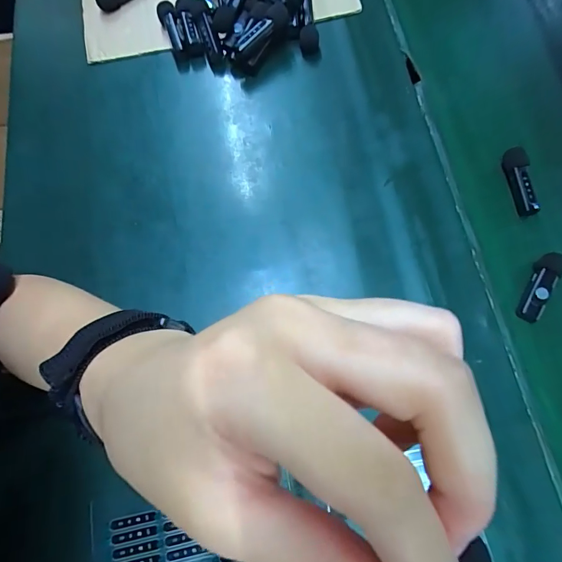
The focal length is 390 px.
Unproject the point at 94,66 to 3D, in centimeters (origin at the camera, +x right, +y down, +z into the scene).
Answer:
(-19.7, -22.7, 41.7)

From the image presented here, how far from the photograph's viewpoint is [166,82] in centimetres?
41.2

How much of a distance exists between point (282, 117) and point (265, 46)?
0.258 ft

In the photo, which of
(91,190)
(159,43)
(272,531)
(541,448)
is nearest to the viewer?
(272,531)

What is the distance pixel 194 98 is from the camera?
0.40m

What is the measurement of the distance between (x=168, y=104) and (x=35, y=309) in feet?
0.85

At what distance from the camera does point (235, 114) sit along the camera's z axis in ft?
1.27

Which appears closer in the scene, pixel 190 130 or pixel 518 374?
pixel 518 374

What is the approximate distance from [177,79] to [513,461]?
0.46 meters

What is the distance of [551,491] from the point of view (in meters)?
0.27

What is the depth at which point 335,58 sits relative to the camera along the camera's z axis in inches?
15.75

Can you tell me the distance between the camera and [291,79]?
407mm

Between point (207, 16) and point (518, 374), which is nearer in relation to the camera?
point (518, 374)

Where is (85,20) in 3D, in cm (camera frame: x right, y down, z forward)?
(-21.4, -28.5, 43.2)

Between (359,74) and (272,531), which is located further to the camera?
(359,74)

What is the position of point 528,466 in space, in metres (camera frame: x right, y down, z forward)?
(0.181, 0.135, 0.277)

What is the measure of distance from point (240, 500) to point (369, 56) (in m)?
0.43

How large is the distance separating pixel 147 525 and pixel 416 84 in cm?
46.3

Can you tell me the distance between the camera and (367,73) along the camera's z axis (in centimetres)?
39.4

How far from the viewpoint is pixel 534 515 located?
0.26 meters

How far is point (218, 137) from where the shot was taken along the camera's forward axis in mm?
380

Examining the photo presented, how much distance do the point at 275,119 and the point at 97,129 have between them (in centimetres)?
18.2

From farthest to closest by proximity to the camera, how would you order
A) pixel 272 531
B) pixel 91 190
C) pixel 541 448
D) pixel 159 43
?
pixel 159 43
pixel 91 190
pixel 541 448
pixel 272 531
